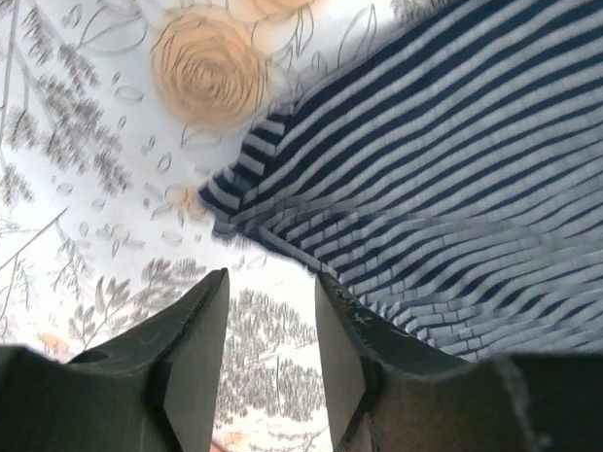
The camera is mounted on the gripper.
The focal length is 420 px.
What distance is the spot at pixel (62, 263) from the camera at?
The spot at pixel (62, 263) has a depth from the camera of 198 millimetres.
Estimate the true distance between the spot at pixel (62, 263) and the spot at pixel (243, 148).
The distance from the spot at pixel (62, 263) to the spot at pixel (243, 148) is 118 millimetres.
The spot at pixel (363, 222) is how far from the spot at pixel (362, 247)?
The direct distance between the spot at pixel (362, 247) and the spot at pixel (363, 222) works out to 10 millimetres.
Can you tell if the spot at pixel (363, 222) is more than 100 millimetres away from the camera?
Yep
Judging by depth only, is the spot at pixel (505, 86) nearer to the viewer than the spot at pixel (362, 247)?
Yep
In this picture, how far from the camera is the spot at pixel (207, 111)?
Measured from the camera, the spot at pixel (207, 111) is 145 millimetres away.
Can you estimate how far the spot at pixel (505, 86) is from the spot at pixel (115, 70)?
Taking depth into account, the spot at pixel (115, 70) and the spot at pixel (505, 86) are 126 millimetres apart.
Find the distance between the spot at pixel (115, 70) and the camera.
From where the picture was taken, the spot at pixel (115, 70) is about 140 millimetres away.
